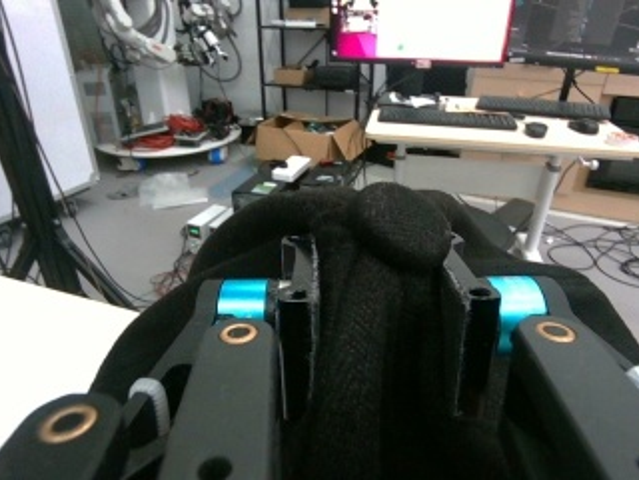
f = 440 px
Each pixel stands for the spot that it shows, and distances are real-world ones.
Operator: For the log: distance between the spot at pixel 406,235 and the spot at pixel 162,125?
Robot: 3.01 meters.
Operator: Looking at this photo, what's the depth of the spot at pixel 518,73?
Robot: 2.10 meters.
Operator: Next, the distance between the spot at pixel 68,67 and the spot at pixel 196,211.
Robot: 0.87 meters.
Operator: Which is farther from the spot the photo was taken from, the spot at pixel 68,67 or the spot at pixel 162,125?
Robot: The spot at pixel 162,125.
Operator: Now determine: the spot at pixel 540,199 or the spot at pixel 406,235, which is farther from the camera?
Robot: The spot at pixel 540,199.
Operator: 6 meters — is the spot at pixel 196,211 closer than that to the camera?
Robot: Yes.
